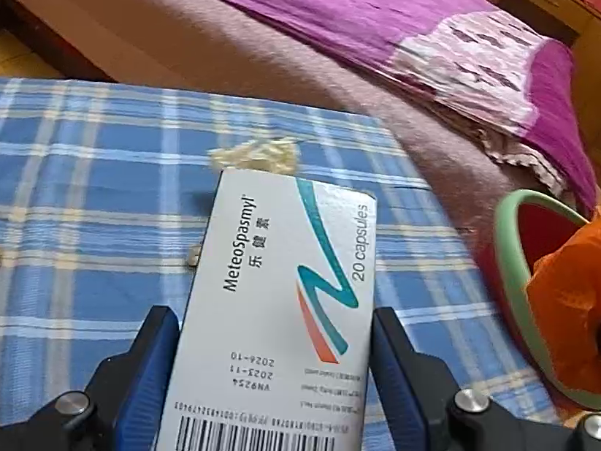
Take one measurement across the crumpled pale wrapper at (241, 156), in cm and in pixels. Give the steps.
Actual size ~ 6.8 cm
Opposite edges: (209, 156), (299, 156)
Size in the image = 299 - 209 = 90 px
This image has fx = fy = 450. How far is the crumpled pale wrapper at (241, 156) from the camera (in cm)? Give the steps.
Distance = focal length * actual size / size in the image = 450 * 6.8 / 90 = 34.0 cm
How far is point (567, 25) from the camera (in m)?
2.34
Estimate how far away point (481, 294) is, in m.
0.35
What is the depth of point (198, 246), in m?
0.29
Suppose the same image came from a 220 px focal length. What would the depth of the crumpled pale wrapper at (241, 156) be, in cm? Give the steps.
Distance = focal length * actual size / size in the image = 220 * 6.8 / 90 = 16.6 cm
